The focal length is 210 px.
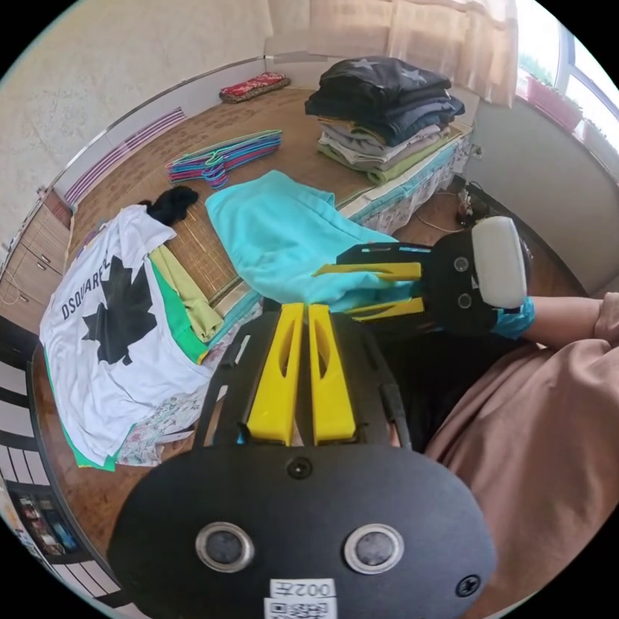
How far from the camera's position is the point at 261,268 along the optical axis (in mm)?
392

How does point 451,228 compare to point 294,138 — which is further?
point 451,228

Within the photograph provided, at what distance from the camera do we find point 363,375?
0.256 ft

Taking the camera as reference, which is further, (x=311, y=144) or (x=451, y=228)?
(x=451, y=228)

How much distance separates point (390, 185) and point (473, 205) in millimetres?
1142

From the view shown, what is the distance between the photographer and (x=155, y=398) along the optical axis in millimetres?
371

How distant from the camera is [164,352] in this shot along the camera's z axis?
13.06 inches

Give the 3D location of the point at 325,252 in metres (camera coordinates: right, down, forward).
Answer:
(0.031, -0.111, 0.405)

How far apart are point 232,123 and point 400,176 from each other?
3.542 feet

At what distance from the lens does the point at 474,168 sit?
3.278 ft

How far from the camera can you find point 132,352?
32.3cm

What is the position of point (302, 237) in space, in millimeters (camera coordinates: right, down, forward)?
(-14, -151, 429)

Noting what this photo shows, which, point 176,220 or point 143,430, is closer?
point 143,430

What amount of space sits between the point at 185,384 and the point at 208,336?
0.119m

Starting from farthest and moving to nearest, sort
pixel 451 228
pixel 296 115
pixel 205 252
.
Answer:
pixel 451 228 → pixel 296 115 → pixel 205 252

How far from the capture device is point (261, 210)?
1.510 ft

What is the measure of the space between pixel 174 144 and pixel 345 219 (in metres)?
1.343

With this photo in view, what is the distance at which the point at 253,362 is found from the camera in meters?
0.083

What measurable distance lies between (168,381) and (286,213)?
453 mm

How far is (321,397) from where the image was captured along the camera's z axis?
7.1cm

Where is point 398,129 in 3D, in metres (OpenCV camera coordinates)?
(0.217, -0.430, 0.368)

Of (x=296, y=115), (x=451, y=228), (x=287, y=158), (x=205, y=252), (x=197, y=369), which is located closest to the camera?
(x=197, y=369)

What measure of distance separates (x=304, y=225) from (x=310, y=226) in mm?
14
